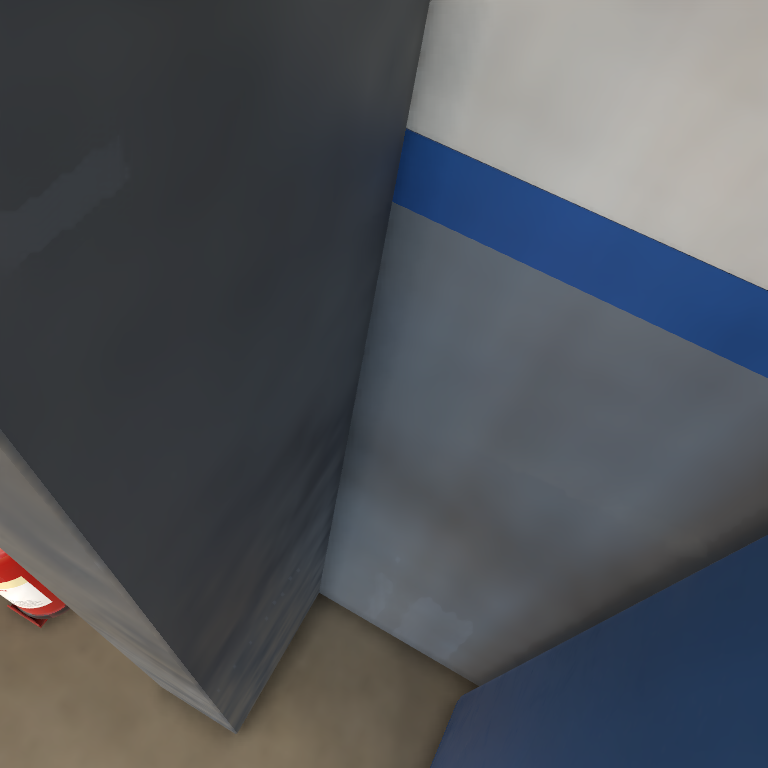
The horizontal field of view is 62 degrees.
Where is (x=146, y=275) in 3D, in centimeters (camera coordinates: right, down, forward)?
(-9.5, -4.3, 25.6)

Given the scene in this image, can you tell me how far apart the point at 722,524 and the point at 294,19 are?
1.970 ft

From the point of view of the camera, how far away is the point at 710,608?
1.854ft

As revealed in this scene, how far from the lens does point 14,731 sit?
134.1 cm

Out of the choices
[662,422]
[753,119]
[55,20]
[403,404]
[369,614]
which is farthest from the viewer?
[369,614]

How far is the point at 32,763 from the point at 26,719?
8.7 centimetres

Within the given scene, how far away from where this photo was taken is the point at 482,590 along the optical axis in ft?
3.48

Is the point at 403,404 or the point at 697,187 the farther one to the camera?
the point at 403,404

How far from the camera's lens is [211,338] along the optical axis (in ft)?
1.11

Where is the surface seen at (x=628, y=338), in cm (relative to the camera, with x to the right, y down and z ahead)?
(19.8, -3.7, 51.8)

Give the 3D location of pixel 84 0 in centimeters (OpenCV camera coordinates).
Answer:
(-7.9, -10.2, 17.0)

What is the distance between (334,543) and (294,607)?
0.490 ft

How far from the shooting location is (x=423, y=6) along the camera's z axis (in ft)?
1.27

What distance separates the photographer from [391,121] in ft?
1.42

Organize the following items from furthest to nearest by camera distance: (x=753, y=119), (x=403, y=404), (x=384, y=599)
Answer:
(x=384, y=599)
(x=403, y=404)
(x=753, y=119)

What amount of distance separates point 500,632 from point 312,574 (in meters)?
0.38

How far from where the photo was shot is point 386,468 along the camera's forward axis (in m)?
0.90

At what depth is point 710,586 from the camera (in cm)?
58.5

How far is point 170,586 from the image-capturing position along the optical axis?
475 mm

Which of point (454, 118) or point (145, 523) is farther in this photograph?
point (454, 118)

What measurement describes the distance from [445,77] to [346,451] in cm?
58.4

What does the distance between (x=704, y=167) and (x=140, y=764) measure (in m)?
1.50
